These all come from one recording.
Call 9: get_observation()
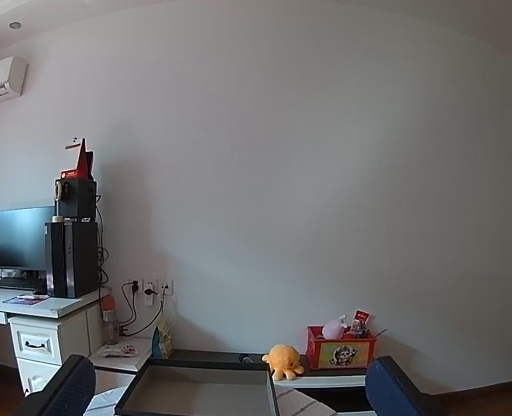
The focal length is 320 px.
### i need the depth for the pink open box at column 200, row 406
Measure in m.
I'd say 0.54 m.

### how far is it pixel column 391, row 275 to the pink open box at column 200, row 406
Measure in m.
Estimated: 1.43 m.

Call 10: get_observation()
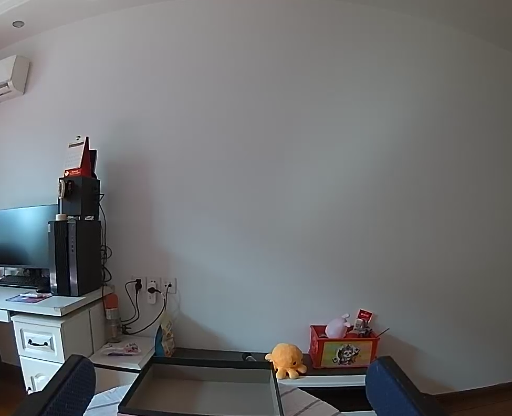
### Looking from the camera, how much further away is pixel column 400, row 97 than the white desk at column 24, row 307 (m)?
0.66 m behind.

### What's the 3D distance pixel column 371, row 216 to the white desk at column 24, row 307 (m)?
1.78 m or so.

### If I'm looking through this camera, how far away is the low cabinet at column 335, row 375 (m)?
That's 1.32 m.

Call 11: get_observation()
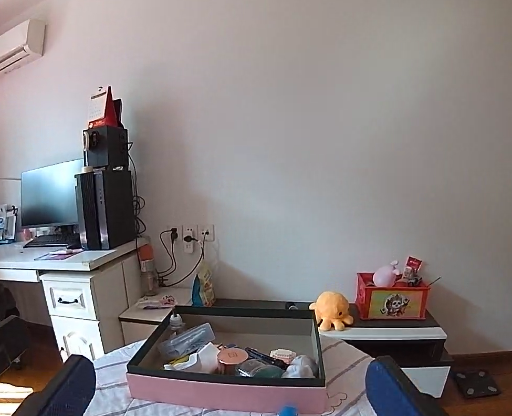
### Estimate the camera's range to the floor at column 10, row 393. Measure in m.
Estimated at 1.16 m.

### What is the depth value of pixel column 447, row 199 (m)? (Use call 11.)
It's about 1.47 m away.

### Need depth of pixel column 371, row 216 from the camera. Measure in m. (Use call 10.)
1.69 m.

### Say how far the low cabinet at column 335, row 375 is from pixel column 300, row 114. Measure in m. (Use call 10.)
Somewhere around 1.36 m.

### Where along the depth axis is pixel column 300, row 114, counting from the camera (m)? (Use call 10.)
1.75 m or so.

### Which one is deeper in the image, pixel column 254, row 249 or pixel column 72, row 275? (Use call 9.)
It would be pixel column 254, row 249.

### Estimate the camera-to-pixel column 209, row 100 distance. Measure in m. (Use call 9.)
About 1.75 m.

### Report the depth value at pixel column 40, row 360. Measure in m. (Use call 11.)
1.51 m or so.

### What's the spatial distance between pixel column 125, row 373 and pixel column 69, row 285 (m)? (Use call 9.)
About 0.50 m, straight-line.

